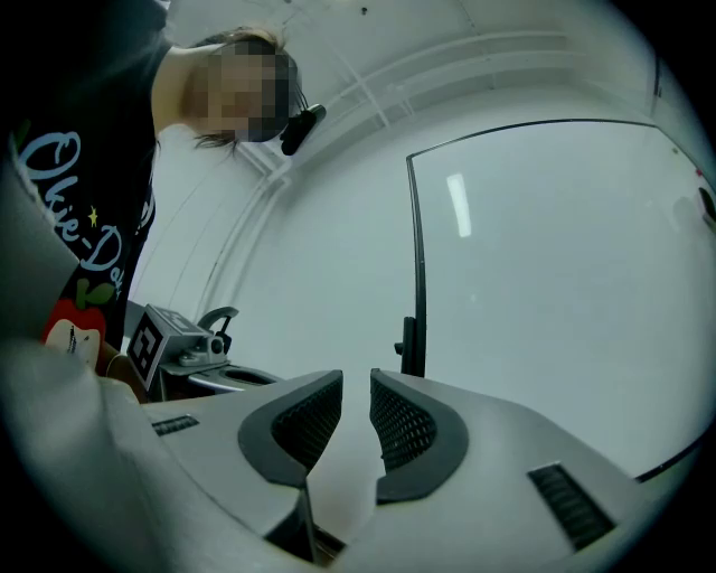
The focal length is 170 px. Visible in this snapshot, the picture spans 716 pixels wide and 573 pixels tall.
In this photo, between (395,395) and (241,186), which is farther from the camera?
(241,186)

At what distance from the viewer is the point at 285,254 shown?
139.0 centimetres

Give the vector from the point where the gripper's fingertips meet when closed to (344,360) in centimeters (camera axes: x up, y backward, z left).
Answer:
(-27.9, -59.6, 5.7)

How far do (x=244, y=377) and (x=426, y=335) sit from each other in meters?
0.27

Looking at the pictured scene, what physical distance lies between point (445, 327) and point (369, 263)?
2.007 feet

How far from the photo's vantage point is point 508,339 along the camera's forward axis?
0.637 ft

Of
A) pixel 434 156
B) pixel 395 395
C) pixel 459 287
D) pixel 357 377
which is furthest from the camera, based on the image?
pixel 357 377

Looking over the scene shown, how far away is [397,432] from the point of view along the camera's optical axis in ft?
0.23

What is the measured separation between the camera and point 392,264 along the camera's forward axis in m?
0.76

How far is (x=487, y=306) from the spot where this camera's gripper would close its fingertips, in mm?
244

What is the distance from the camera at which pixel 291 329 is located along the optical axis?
0.97m

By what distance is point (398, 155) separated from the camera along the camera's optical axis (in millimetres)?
1112

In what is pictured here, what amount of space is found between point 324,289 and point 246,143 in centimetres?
183.2

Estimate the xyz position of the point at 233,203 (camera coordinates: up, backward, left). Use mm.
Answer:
(785, -1301, 1196)

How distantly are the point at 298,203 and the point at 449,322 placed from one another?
198.1 centimetres

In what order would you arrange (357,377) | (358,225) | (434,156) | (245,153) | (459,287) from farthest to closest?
1. (245,153)
2. (358,225)
3. (357,377)
4. (434,156)
5. (459,287)

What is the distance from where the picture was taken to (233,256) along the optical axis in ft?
4.24

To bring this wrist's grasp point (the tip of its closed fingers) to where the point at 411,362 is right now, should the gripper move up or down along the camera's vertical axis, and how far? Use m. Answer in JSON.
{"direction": "down", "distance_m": 0.071}

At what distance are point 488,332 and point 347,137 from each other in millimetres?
2384

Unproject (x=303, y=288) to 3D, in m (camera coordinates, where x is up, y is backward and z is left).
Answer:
(-0.019, -1.058, 0.354)

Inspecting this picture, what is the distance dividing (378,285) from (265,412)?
0.72m

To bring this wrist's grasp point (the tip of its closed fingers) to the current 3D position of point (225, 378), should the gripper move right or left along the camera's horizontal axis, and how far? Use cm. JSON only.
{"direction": "left", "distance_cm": 12.1}

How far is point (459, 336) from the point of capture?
23.8 cm

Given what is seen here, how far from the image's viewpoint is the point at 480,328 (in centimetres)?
22.3

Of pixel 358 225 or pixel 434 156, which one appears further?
pixel 358 225

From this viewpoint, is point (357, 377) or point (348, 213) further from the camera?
point (348, 213)

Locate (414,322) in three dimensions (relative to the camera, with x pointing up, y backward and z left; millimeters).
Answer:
(-65, -279, -96)
